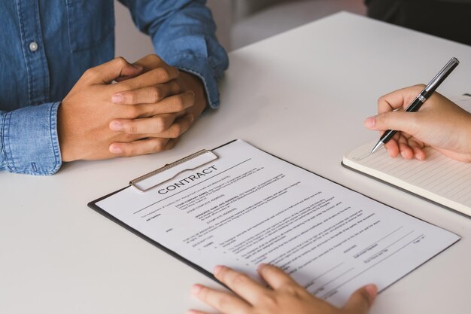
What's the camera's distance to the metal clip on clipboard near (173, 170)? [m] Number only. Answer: 1.010
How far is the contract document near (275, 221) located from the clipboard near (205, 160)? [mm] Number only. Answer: 140
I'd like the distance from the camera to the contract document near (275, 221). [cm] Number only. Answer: 92.1
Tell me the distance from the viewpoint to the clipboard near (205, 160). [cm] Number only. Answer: 102.7
